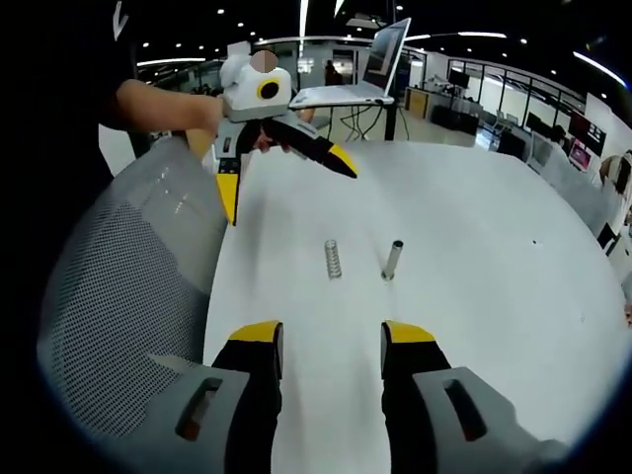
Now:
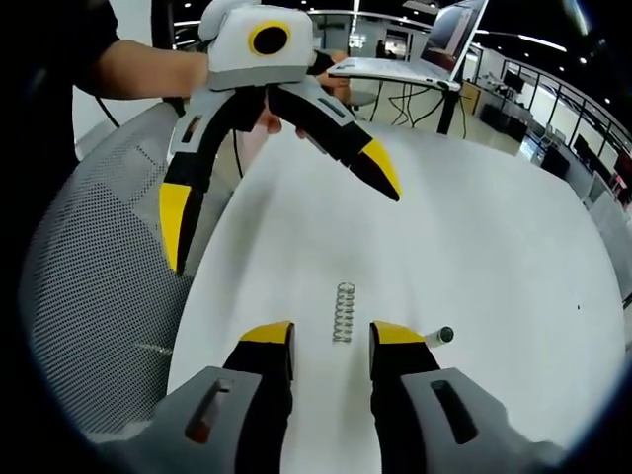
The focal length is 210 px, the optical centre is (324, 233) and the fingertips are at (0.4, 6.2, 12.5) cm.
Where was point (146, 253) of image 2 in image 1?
[163, 267]
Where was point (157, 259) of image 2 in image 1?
[172, 272]
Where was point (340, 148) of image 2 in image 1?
[315, 152]
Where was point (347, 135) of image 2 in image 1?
[318, 143]
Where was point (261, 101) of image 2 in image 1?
[259, 130]
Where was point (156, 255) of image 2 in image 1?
[171, 268]
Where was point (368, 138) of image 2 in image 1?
[332, 144]
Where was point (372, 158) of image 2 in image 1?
[336, 155]
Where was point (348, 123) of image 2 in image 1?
[318, 137]
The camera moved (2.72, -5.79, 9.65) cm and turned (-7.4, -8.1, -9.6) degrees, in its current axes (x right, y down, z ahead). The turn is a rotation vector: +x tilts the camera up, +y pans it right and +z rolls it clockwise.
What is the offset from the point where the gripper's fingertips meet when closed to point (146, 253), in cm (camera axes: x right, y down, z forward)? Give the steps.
Match in image 1: (163, 267)
Lens distortion: too large to triangulate
Estimated depth ≈ 16.2 cm
Right of the camera ≈ -19.0 cm
Down from the camera ≈ 2.1 cm
Offset = (right, down, depth) − fingertips = (-19.0, 2.1, 16.2) − (0.4, 6.2, 12.5) = (-19.4, -4.1, 3.7) cm
If I closed now, would that point be between the fingertips? no
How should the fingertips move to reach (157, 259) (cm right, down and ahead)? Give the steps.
Match in image 1: (172, 272)
Lens distortion: too large to triangulate
Estimated depth ≈ 17.4 cm
Right of the camera ≈ -18.3 cm
Down from the camera ≈ 2.9 cm
Offset = (right, down, depth) − fingertips = (-18.3, 2.9, 17.4) − (0.4, 6.2, 12.5) = (-18.7, -3.3, 4.9) cm
If I closed now, would that point be between the fingertips? no
